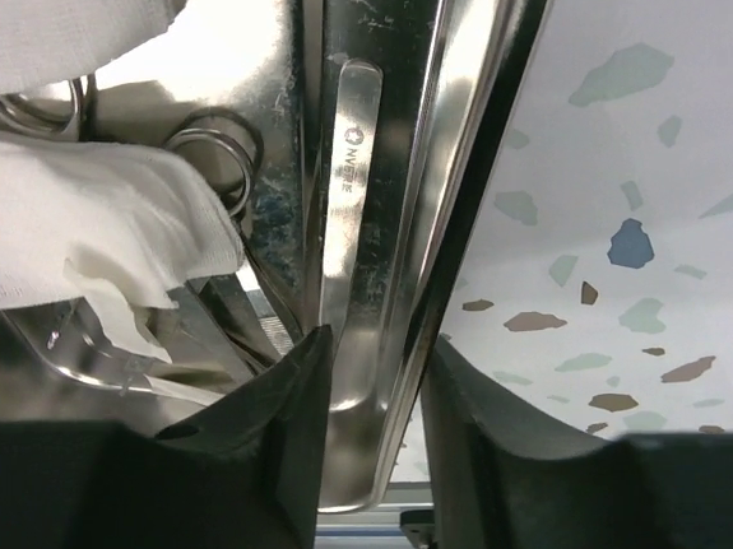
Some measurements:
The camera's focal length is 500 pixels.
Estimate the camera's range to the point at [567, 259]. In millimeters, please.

152 millimeters

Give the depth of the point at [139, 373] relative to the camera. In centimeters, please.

21.2 centimeters

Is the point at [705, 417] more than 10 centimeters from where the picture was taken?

yes

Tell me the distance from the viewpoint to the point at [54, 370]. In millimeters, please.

207 millimeters

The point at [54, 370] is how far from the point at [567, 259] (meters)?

0.203 meters

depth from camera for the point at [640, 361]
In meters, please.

0.190 meters

